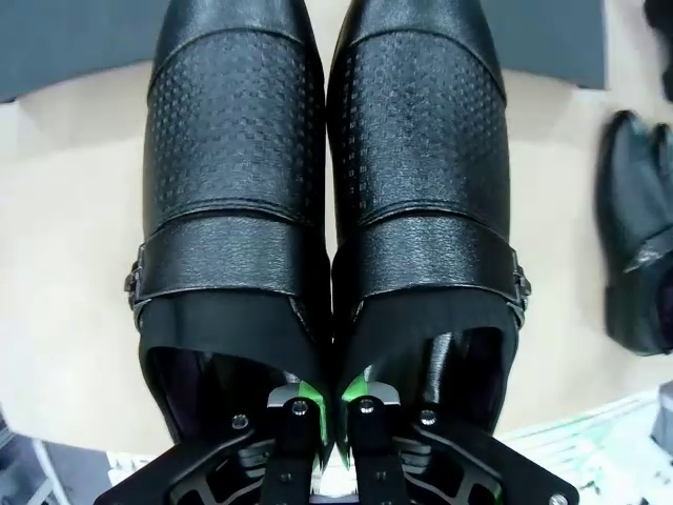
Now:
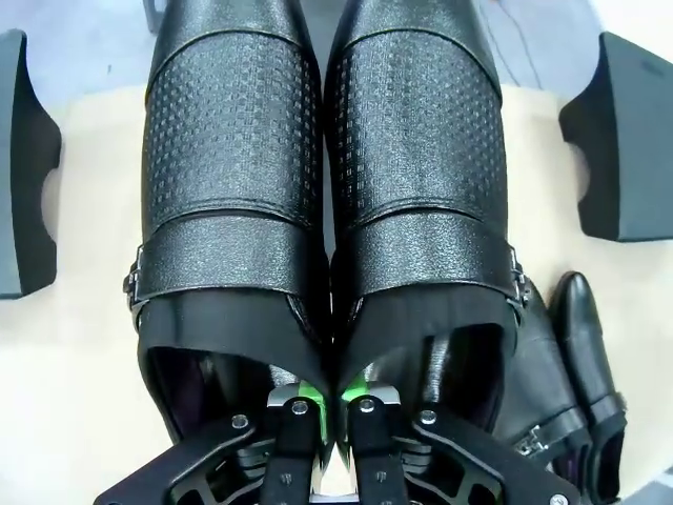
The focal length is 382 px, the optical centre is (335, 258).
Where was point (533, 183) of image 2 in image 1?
[627, 48]
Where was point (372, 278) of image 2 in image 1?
moved
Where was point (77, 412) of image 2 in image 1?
hidden
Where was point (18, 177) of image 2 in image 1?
out of view
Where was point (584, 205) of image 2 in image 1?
[665, 77]
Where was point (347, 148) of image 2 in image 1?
moved
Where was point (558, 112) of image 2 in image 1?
[641, 2]
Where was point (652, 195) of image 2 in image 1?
out of view
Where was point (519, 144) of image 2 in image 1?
[615, 16]
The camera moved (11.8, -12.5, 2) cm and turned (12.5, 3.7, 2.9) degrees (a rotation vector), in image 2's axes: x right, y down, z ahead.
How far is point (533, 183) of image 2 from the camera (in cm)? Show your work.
Match in image 1: (627, 48)
Lens distortion: too large to triangulate
Depth ≈ 39.5 cm
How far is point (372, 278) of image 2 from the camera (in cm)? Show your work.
Match in image 1: it moved, so can't triangulate
Depth ≈ 10.9 cm
